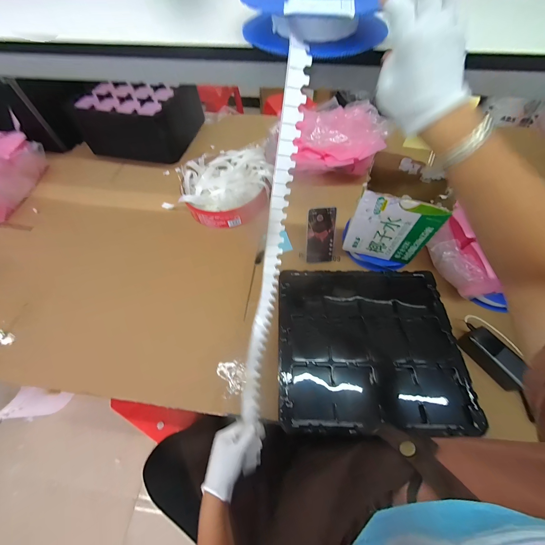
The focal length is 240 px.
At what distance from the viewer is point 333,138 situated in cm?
83.7

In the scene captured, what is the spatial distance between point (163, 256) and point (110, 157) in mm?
595

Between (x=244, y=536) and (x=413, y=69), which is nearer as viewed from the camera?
(x=413, y=69)

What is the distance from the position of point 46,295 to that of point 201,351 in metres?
0.41

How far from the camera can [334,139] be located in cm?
83.6

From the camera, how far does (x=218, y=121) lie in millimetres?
1087

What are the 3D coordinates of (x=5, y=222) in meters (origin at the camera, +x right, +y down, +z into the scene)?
(-0.894, -0.168, 0.793)

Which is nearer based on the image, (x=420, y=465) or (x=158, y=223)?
(x=420, y=465)

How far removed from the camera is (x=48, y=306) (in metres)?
0.59

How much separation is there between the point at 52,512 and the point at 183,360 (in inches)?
42.87

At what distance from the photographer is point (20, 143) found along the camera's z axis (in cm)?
81.5

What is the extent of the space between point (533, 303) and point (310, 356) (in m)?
0.39

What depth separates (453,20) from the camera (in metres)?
0.24

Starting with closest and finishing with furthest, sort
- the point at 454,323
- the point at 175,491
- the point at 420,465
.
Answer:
1. the point at 420,465
2. the point at 175,491
3. the point at 454,323

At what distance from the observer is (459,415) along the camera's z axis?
17.32 inches

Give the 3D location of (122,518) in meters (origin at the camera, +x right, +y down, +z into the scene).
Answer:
(-0.616, 1.009, 0.973)

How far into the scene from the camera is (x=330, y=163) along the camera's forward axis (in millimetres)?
842

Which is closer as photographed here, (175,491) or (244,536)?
(244,536)

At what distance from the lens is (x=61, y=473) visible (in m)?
1.06

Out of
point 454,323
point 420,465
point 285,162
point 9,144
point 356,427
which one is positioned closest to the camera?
point 420,465

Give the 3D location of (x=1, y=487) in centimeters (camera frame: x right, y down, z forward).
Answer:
(-118.3, 93.9, 103.4)

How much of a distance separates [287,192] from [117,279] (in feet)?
1.84

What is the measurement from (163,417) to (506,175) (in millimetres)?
957
